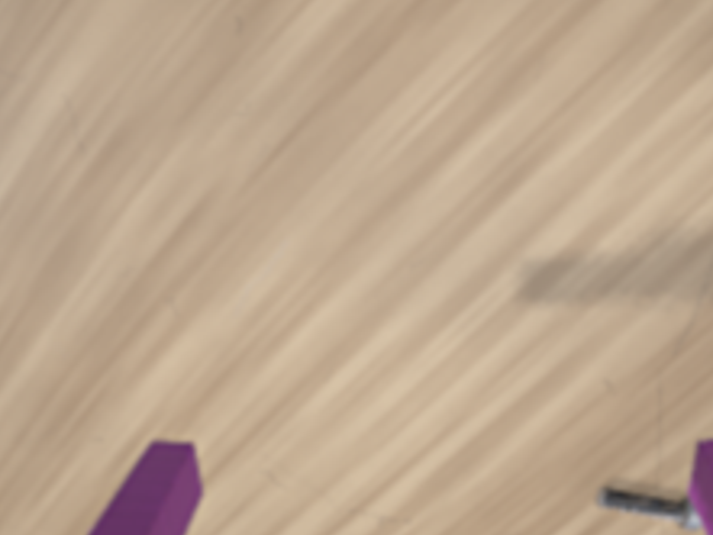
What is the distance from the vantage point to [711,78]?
0.170m

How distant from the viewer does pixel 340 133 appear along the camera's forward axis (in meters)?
0.183

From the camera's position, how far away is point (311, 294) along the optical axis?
19.7 cm

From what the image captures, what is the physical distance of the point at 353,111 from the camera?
0.181m

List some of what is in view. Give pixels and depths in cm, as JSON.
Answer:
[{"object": "bolt", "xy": [650, 504], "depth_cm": 20.1}]
